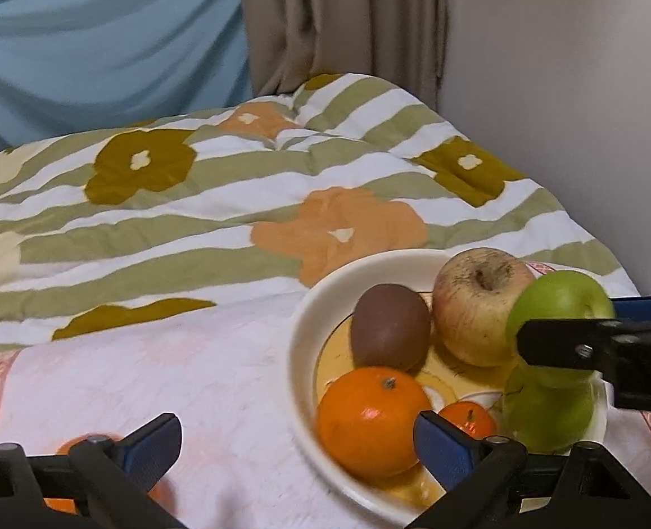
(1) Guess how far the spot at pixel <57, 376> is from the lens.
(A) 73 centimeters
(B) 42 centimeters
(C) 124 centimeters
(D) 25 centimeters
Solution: D
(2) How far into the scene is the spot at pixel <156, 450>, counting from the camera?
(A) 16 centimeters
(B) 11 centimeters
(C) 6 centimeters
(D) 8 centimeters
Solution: B
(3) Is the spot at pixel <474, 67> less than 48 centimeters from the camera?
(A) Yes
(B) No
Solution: B
